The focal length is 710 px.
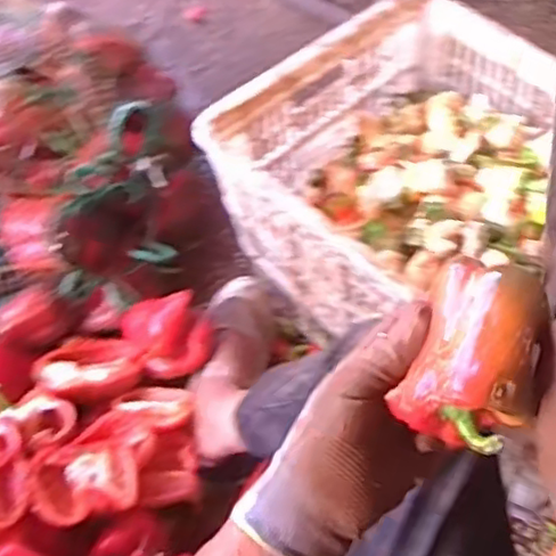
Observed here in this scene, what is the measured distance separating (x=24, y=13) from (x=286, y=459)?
828 mm

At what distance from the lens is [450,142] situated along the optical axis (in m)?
0.88

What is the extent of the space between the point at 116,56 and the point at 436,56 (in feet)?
1.35

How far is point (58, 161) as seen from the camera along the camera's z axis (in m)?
0.93

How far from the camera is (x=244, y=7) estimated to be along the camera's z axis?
1340 mm

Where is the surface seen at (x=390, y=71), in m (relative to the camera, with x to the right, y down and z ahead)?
(0.156, -0.277, 0.942)

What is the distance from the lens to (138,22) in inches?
52.46

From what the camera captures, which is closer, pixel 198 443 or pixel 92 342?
pixel 198 443

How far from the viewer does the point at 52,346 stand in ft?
3.07

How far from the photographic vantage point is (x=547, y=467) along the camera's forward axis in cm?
33.4

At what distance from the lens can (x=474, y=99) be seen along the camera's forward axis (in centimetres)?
90.0

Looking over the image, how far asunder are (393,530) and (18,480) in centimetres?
43.0

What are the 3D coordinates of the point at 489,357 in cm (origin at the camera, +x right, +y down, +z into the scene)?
(10.2, 3.8, 32.4)

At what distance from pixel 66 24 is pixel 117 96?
11.2 centimetres

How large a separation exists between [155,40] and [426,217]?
0.70 meters

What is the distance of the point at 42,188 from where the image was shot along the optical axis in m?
0.95

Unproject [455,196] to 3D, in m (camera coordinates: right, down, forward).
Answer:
(0.209, -0.095, 0.800)

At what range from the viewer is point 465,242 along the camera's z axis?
0.79 meters

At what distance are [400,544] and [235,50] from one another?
101.3 centimetres
